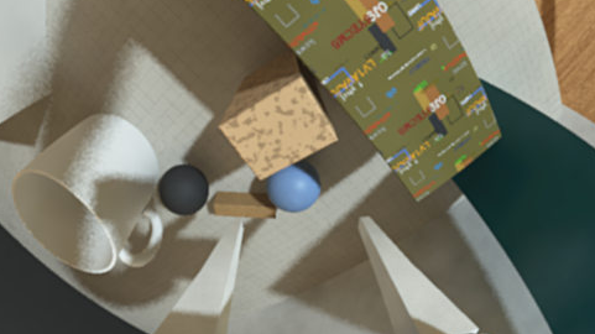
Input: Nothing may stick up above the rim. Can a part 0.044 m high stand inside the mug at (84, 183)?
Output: Yes
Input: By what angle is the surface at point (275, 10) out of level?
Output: About 0 deg
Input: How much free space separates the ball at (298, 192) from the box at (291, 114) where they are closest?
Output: About 0.033 m
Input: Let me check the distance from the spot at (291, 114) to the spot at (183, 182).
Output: About 0.123 m
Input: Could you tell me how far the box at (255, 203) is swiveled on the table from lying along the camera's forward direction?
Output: About 83 deg
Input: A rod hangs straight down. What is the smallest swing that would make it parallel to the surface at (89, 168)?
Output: About 0 deg
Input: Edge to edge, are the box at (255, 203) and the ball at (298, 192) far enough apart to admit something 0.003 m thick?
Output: Yes
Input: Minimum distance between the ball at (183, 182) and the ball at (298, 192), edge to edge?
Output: About 0.048 m
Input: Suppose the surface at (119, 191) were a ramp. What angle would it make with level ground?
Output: About 90 deg
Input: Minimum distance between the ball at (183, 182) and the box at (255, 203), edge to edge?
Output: About 0.006 m
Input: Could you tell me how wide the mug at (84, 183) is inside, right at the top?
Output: About 0.094 m
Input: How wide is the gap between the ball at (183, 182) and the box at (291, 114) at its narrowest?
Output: About 0.070 m
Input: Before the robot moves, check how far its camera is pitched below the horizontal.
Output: About 58 deg
